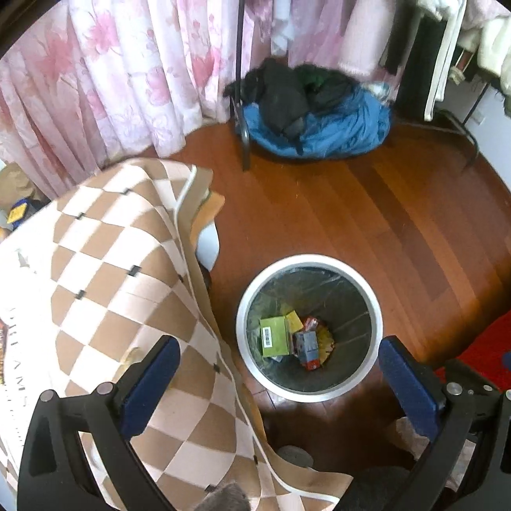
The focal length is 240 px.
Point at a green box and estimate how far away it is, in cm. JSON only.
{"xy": [274, 332], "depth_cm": 51.1}
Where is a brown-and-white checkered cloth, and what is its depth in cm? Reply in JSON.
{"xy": [126, 275], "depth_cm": 22.2}
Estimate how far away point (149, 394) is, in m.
0.072
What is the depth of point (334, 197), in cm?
82.6
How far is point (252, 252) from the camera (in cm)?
72.6
